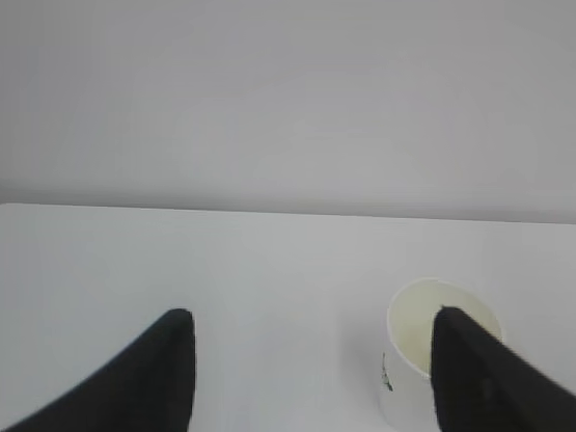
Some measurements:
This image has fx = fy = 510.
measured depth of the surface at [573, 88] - 487mm
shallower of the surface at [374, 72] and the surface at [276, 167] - the surface at [374, 72]
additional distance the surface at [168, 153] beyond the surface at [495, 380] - 479mm
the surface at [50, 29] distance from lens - 461mm
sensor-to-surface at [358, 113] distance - 516mm
